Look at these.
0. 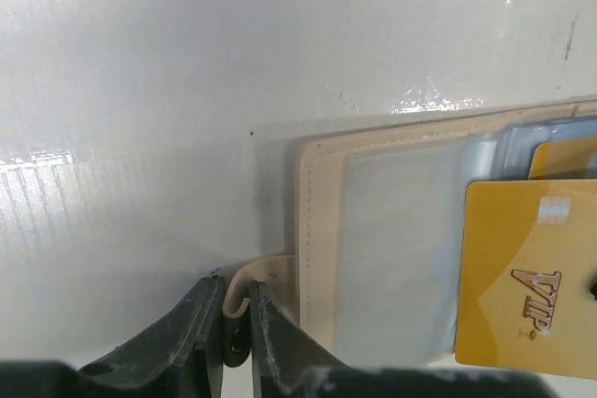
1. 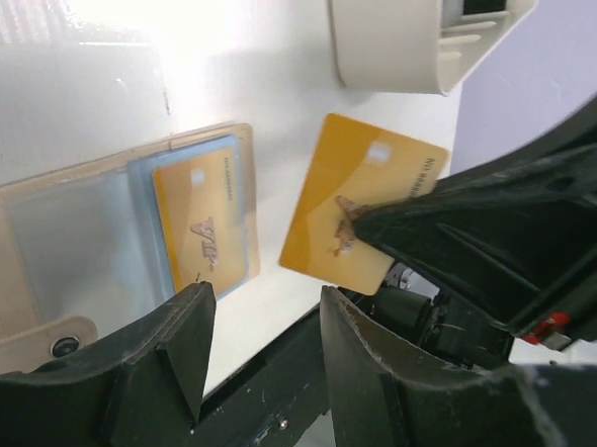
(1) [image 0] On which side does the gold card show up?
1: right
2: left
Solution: 1
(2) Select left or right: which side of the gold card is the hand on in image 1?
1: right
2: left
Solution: 1
